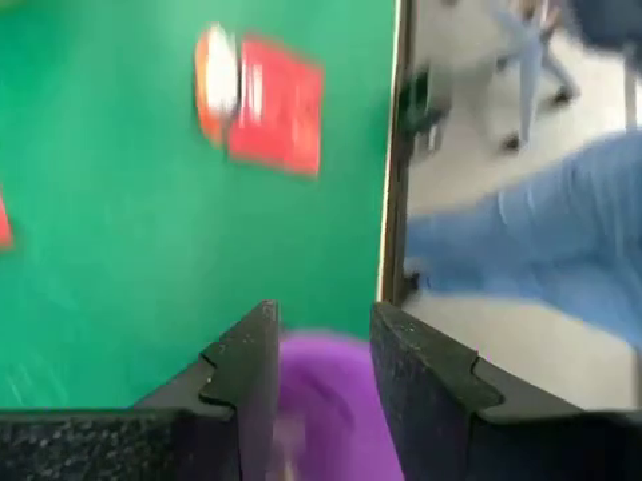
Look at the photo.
(1) Give me the difference in range between point (114, 120) and point (468, 460), the first being farther.
Solution: 246 mm
(2) Give me the difference in range between point (78, 219) and point (467, 397), the first being farther.
Solution: 223 mm
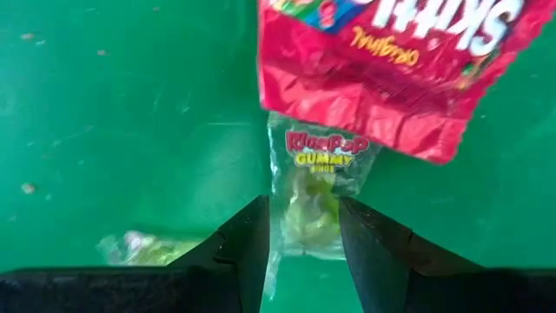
(3) Give me the difference in range between point (2, 179) and point (320, 80), the first being farther.
Solution: 38 mm
(4) Give me the difference in range between point (271, 143) and point (327, 62), the first being farther.
Solution: 22 mm
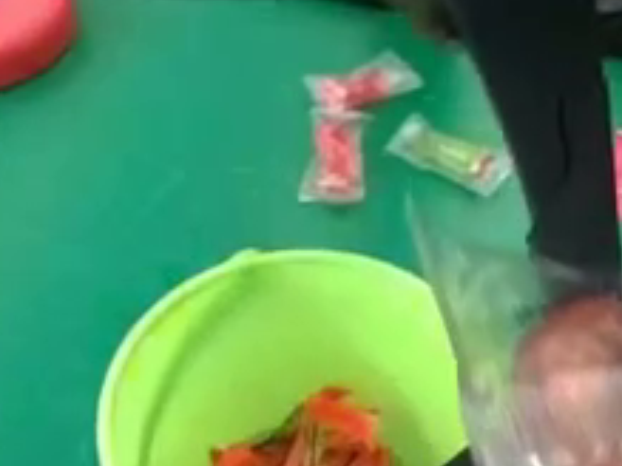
(5) Give me the difference in range between point (293, 58) and point (586, 333), the first being farther.
Solution: 540 mm
(6) Give me the difference in range between point (214, 15) and point (279, 333), the first being farther.
Solution: 249 mm
